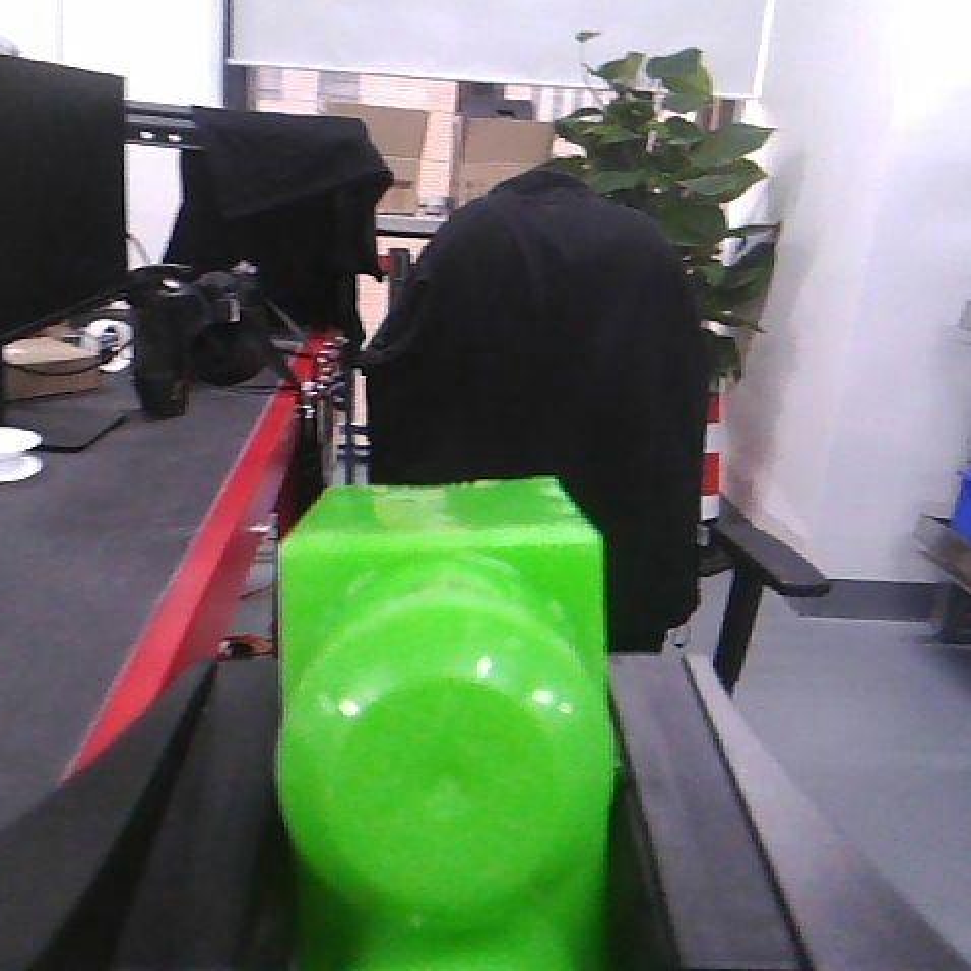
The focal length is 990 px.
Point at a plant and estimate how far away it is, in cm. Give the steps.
Location: (655, 159)
Opposite edges: (597, 67), (766, 283)
Span in the image = √((766 - 597)² + (283 - 67)²) = 274 px
Real span ≈ 80.6 cm
Depth = focal length · real span / span in the image = 990 · 80.6 / 274 = 291.2 cm
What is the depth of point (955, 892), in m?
1.704
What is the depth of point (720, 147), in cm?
281.0
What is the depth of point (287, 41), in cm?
305.0
